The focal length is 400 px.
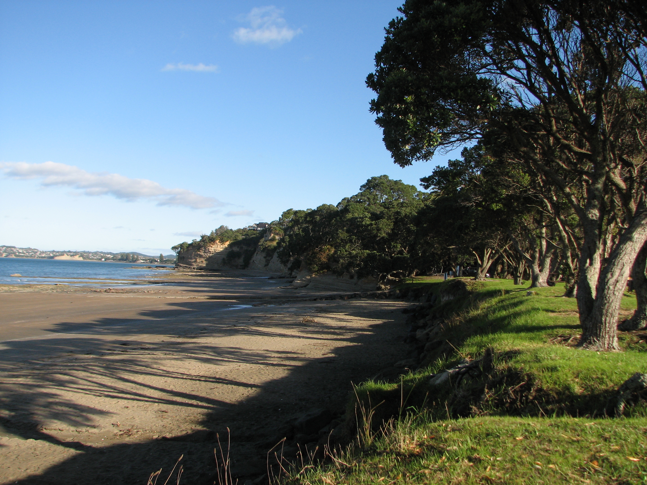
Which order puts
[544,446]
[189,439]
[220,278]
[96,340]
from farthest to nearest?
[220,278] > [96,340] > [189,439] > [544,446]

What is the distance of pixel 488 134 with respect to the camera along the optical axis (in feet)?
31.2

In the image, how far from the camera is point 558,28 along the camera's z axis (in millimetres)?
9250

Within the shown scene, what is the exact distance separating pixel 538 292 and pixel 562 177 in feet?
17.8

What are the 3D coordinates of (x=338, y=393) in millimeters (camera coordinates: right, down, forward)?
(346, 3574, 9445)

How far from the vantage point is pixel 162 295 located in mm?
39125

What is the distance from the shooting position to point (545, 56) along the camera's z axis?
9.03m

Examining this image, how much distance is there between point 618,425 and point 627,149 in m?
10.0

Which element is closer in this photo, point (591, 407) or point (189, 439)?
point (591, 407)

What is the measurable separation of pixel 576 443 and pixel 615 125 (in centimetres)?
901

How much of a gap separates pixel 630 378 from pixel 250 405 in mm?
6866

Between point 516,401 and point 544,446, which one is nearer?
point 544,446

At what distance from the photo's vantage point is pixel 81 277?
72.6m

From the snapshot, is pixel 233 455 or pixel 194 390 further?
pixel 194 390

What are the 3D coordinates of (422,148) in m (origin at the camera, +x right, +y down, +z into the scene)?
(2.38, -2.27, 9.59)

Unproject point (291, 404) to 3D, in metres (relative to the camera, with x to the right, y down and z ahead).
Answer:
(-0.69, 3.55, 8.76)

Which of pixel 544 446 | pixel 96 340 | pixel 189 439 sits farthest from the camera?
pixel 96 340

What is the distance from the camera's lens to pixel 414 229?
1615 inches

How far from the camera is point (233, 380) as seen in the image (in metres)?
10.4

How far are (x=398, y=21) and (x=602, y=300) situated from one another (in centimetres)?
698

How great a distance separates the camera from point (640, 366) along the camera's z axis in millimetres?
5203

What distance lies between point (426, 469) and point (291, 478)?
5.12 feet

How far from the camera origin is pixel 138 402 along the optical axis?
29.2 ft
